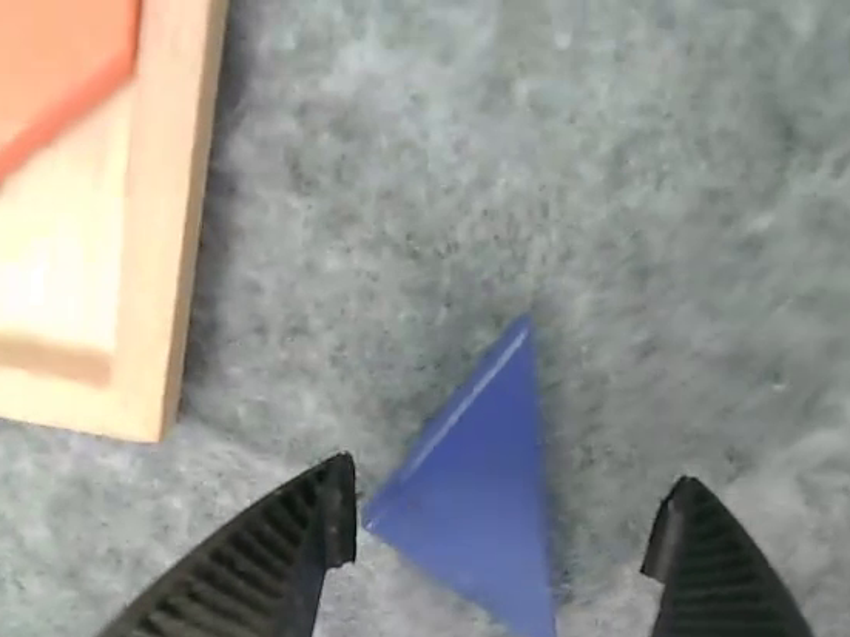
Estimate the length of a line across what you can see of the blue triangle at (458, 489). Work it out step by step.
Actual size ≈ 3.2 cm
Edge pixels: (375, 495), (545, 483)
Apparent size = sqrt((545 - 375)^2 + (495 - 483)^2) = 170 px
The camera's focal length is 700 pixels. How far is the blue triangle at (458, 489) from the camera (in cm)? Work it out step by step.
Distance = focal length * actual size / apparent size = 700 * 3.2 / 170 = 13.2 cm
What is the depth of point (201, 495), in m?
0.137
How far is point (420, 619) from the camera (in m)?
0.147
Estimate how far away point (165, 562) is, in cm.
14.2
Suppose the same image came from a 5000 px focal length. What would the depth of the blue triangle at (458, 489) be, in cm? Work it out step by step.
Distance = focal length * actual size / apparent size = 5000 * 3.2 / 170 = 94.1 cm
